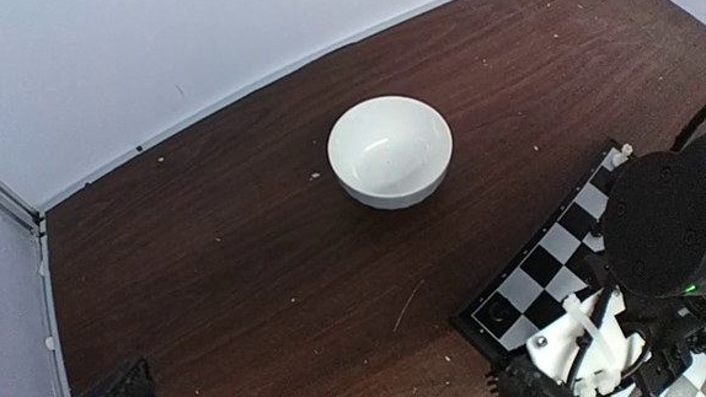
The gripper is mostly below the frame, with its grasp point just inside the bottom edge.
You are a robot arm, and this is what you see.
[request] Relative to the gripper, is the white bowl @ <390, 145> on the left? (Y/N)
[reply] N
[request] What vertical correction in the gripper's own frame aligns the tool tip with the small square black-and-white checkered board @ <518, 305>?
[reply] 15.0 centimetres down
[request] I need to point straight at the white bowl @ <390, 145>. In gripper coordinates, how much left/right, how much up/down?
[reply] 6.6 centimetres right; 6.5 centimetres down
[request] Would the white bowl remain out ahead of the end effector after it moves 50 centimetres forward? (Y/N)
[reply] N
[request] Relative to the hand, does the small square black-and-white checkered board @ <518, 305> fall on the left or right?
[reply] right
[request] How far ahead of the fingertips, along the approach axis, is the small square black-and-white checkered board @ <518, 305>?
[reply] 18.4 centimetres
